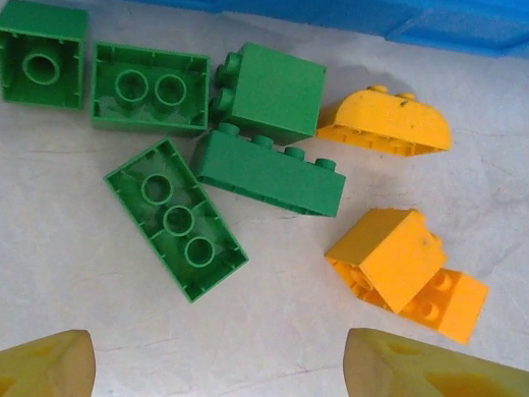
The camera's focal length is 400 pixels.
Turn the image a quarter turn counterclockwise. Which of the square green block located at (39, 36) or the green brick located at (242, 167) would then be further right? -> The green brick.
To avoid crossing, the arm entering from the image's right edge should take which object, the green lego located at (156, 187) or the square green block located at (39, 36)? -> The green lego.
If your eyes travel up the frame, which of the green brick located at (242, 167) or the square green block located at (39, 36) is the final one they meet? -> The square green block.
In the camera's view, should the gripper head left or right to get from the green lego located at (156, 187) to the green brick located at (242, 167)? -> Right.
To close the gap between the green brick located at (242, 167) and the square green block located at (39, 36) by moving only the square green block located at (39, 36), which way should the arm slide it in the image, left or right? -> Right.
